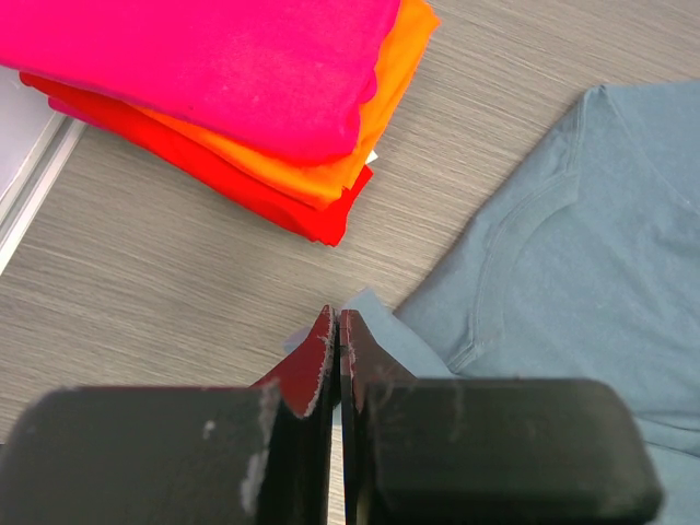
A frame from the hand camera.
(1) Measure the straight-line distance from the spot at (56, 364) to the spot at (78, 97). Use millimeters.
Solution: 193 millimeters
(2) Measure the straight-line distance from the spot at (365, 314) to the spot at (268, 234). Use millimeters.
Solution: 107 millimeters
(3) Measure the straight-line distance from the spot at (345, 283) to the spot at (398, 219). Use millimeters.
Solution: 78 millimeters
